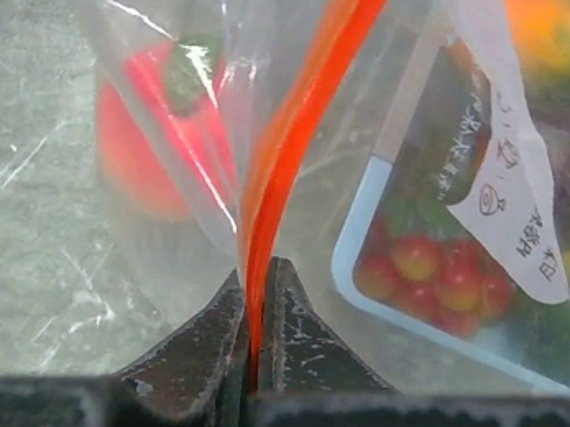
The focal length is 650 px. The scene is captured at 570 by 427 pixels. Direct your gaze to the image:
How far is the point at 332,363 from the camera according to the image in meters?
0.097

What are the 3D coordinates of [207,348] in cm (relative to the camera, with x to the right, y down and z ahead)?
(-1.2, 2.1, 10.1)

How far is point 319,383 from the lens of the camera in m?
0.088

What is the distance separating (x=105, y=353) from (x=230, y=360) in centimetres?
26.6

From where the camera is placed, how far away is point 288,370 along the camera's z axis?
0.304 feet

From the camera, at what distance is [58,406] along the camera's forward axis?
4.0 centimetres

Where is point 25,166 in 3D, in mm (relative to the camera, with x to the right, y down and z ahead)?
(-140, -25, 348)

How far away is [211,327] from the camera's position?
0.111 metres

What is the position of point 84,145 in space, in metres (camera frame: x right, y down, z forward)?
(-0.110, -0.038, 0.354)

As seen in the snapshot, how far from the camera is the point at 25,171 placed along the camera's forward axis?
34.8 centimetres

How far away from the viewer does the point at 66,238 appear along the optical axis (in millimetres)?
346

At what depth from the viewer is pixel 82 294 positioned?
0.344m

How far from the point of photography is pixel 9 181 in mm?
346
